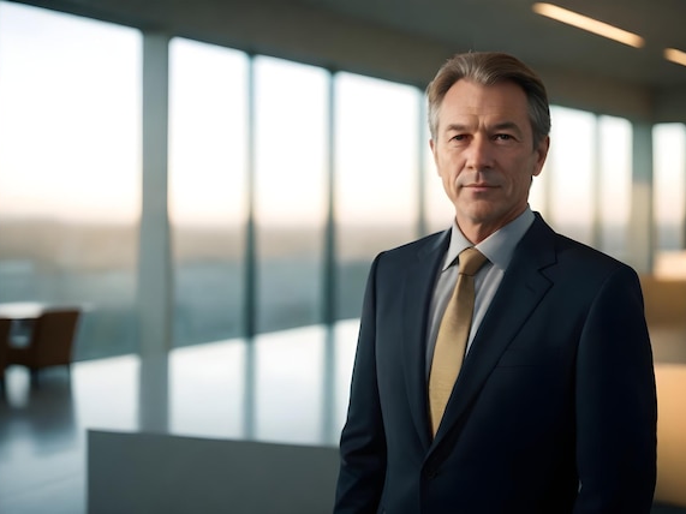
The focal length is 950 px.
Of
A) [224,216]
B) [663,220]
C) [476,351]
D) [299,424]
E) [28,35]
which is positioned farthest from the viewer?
[663,220]

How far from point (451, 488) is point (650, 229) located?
15.1 metres

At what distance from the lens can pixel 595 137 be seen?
16.2 meters

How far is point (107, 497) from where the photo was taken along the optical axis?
4368 millimetres

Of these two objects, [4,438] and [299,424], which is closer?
[299,424]

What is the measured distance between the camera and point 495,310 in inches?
61.0

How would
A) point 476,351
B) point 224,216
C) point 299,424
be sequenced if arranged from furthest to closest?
point 224,216, point 299,424, point 476,351

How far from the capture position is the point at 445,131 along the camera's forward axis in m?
1.59

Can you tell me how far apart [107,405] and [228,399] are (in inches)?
56.6

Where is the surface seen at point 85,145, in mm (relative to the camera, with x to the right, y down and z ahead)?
(-2881, -1245, 10603)

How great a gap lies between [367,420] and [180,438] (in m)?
2.67

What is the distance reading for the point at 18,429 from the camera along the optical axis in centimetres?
685

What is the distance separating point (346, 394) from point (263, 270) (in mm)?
6631

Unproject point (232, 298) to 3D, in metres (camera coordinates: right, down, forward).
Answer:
(-1.41, 0.53, 12.08)

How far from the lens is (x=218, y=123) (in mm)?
11603

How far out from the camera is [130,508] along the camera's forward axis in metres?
4.34

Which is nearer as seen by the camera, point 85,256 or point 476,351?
point 476,351

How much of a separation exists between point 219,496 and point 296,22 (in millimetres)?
8269

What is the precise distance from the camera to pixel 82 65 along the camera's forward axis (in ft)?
34.3

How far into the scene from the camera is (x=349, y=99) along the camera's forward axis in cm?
1323

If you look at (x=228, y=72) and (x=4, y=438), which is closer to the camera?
(x=4, y=438)

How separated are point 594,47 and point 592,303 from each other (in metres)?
12.5

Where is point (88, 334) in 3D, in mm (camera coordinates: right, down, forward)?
(-2913, 886, 10822)
